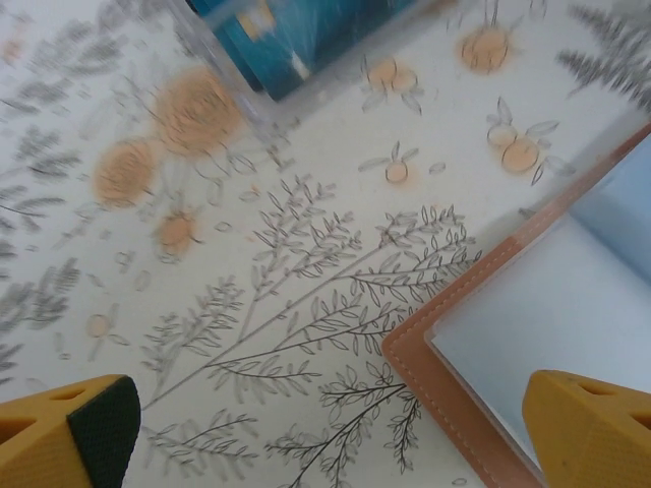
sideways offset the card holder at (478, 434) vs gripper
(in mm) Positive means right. +48
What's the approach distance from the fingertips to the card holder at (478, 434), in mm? 19
